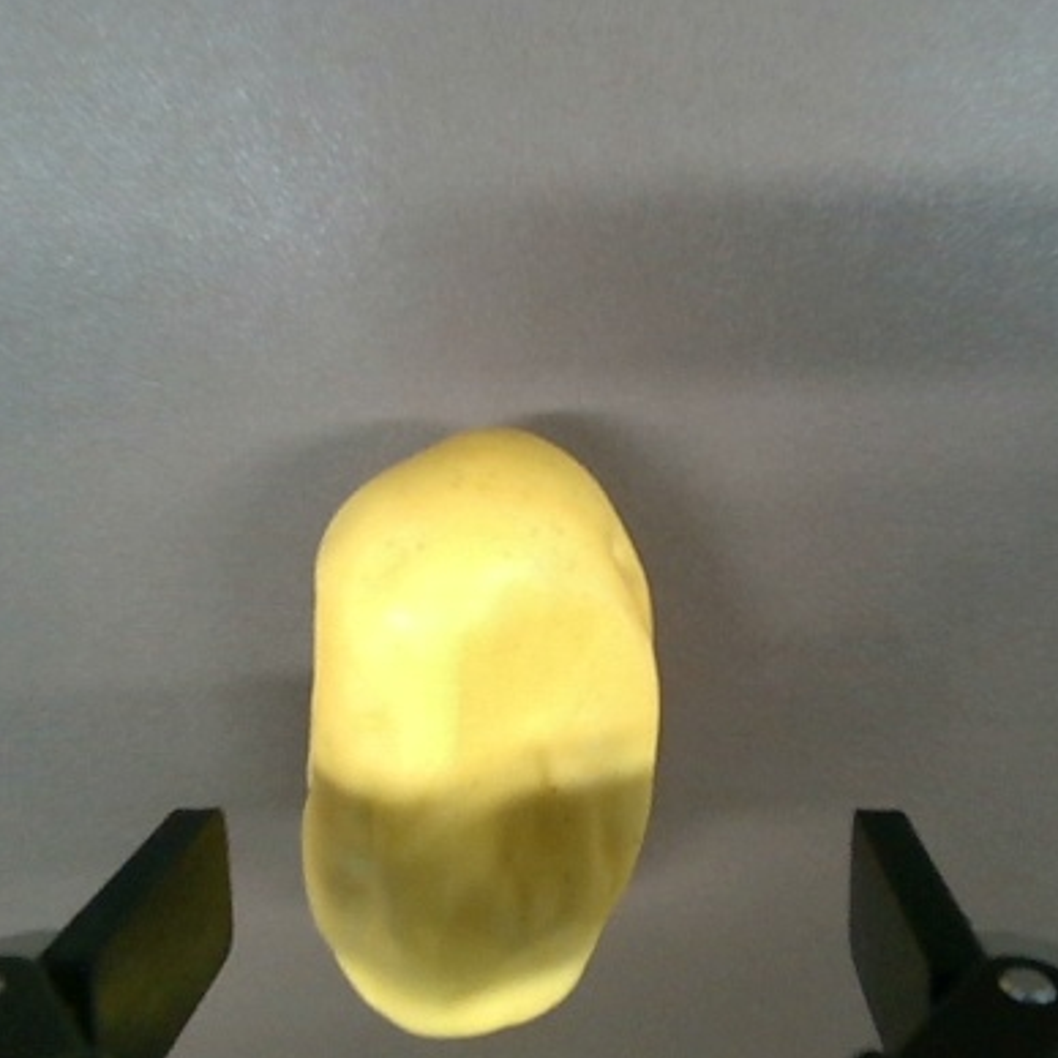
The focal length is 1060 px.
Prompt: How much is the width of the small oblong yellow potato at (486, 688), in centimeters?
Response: I'd say 4.9 centimeters.

